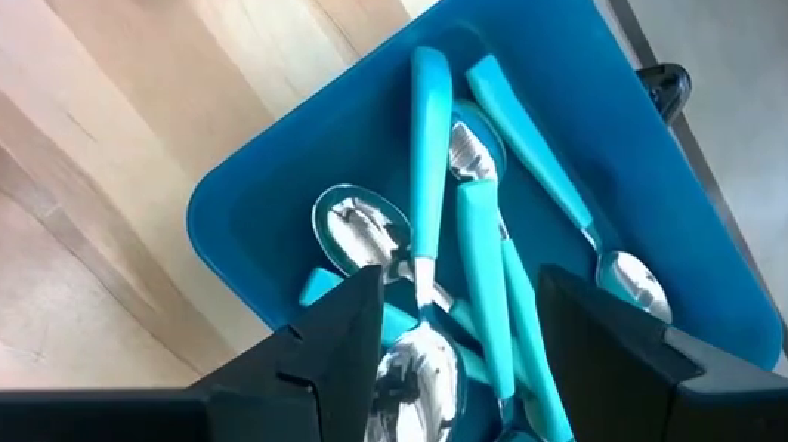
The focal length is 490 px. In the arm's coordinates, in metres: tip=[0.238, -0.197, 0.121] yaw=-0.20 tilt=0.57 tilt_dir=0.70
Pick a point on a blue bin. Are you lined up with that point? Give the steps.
Blue bin: at (666, 243)
Spot straight below the gripper: (348, 268)
Offset right in the image ≈ 0.182 m
Offset up in the image ≈ 0.012 m
Image right, in the arm's axes = (cos(yaw), sin(yaw)) = (cos(-0.20), sin(-0.20)) = (0.980, -0.199)
Image up, in the arm's axes = (-sin(yaw), cos(yaw)) = (0.199, 0.980)
Move = offset right * image right + offset up * image up = 0.182 * (0.980, -0.199) + 0.012 * (0.199, 0.980) = (0.181, -0.024) m
Goal = tip + move = (0.238, -0.197) + (0.181, -0.024) = (0.419, -0.221) m
Length of the move = sqrt(0.181^2 + (-0.024)^2) = 0.183 m
Lined up (within 0.02 m)? 0.183 >= 0.02, so no
